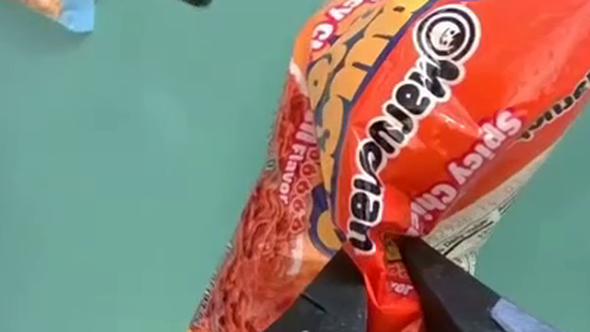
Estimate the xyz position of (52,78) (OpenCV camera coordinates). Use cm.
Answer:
(-14.6, -5.3, 31.1)

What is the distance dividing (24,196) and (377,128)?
28.2 cm

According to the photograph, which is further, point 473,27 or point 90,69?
point 90,69

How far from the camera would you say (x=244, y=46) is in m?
0.233

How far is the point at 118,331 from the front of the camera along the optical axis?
0.249 meters

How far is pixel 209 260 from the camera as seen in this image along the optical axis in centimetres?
22.4

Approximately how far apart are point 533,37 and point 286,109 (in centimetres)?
6.6

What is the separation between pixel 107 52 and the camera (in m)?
0.287

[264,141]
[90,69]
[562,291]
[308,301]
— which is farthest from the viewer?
[90,69]

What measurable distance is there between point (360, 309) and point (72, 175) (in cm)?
25.6

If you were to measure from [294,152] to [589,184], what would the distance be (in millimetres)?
97

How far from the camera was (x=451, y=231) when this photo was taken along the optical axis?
103 millimetres

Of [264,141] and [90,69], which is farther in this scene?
[90,69]

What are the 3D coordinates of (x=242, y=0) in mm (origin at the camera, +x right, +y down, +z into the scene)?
(-24, -79, 238)

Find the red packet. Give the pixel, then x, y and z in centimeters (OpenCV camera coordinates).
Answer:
(379,231), at (1.6, 1.2, 8.9)

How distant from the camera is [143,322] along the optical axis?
0.789 feet

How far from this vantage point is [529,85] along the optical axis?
0.276 feet

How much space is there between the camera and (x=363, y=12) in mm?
108
